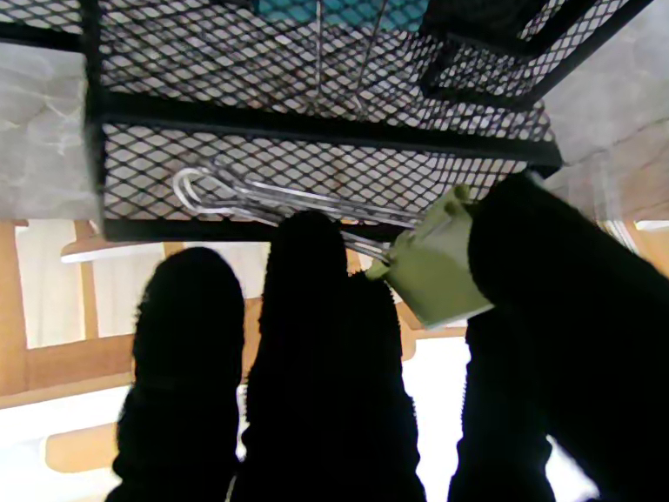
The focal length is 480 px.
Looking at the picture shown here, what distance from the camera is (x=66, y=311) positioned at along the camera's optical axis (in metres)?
0.288

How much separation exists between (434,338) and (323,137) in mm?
273

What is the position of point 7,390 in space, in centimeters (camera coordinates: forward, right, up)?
(25.9, -16.7, -7.2)

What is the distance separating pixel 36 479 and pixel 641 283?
0.278 meters

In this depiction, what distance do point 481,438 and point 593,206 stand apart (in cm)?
40.5

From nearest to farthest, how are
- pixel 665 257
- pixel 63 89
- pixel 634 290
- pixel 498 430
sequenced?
1. pixel 634 290
2. pixel 498 430
3. pixel 63 89
4. pixel 665 257

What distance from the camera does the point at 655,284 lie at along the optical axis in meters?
0.059

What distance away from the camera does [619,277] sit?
61mm

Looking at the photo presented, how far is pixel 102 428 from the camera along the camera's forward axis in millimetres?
255

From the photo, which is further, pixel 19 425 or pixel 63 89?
pixel 19 425

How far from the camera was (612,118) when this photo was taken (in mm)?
288

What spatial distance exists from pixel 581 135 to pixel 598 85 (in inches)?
2.15

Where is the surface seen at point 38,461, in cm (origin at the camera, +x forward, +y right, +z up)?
(24.3, -14.3, -10.3)

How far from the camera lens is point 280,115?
0.086 m

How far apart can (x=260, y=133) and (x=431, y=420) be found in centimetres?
26.2

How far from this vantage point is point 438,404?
307mm

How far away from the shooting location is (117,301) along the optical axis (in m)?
0.298

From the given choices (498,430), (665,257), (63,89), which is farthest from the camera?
(665,257)

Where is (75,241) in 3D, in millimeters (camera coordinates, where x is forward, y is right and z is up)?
(313, -159, 5)

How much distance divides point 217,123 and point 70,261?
0.867 ft

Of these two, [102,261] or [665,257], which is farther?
[665,257]

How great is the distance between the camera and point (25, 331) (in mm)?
277

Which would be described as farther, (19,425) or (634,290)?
(19,425)
